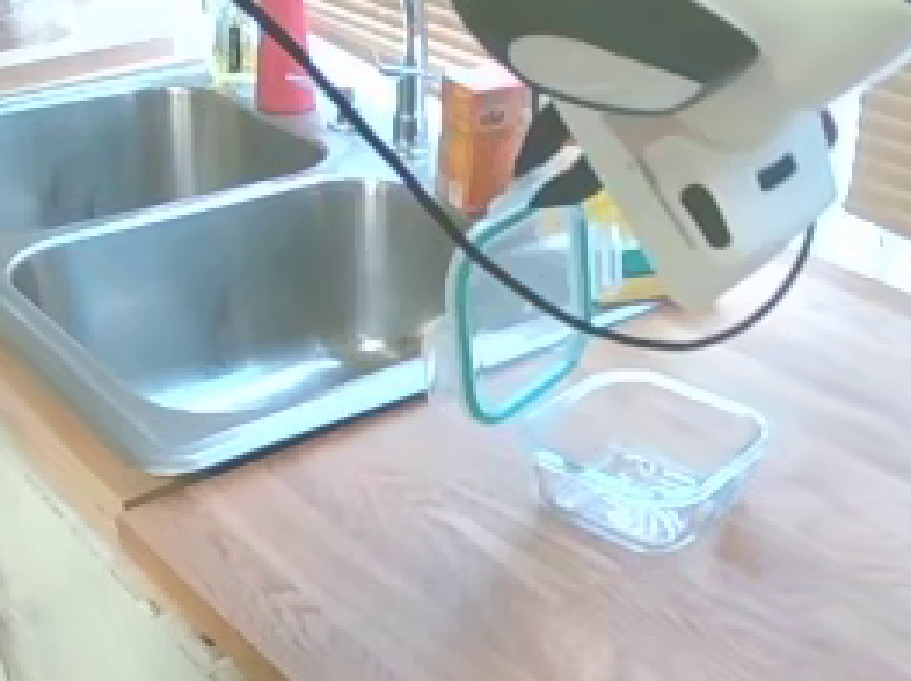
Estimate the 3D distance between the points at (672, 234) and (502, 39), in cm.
19.1
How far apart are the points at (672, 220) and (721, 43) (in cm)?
17.6
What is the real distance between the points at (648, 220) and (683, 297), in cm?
4.1
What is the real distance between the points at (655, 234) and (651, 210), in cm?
1.4
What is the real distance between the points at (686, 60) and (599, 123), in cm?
17.7
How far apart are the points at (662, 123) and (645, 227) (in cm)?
10.1
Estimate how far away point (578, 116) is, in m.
0.658
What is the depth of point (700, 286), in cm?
64.0
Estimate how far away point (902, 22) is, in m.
0.465
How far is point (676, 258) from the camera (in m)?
0.654
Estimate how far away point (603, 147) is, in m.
0.655
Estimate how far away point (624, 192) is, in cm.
66.1
